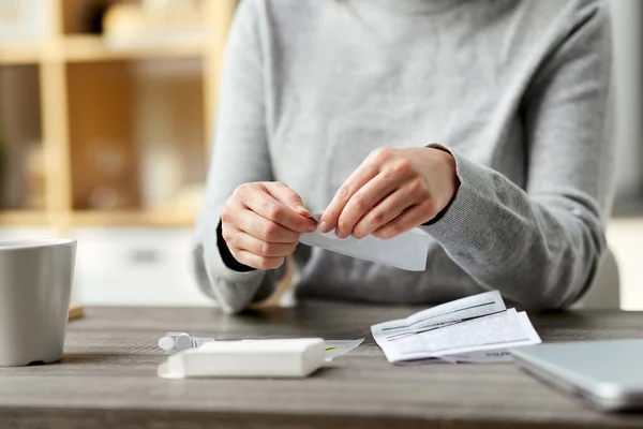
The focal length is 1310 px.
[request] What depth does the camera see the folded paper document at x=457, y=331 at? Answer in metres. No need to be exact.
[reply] 1.18 metres or so.
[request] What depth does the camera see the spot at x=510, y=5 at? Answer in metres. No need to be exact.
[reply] 1.68 metres or so.
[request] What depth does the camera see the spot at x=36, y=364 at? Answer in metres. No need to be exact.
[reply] 1.19 metres or so.
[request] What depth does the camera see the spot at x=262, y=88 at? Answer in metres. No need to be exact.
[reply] 1.72 metres or so.
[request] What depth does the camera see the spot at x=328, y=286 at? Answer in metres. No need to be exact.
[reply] 1.66 metres or so.
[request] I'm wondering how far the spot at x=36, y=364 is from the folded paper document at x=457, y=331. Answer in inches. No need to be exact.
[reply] About 15 inches apart.
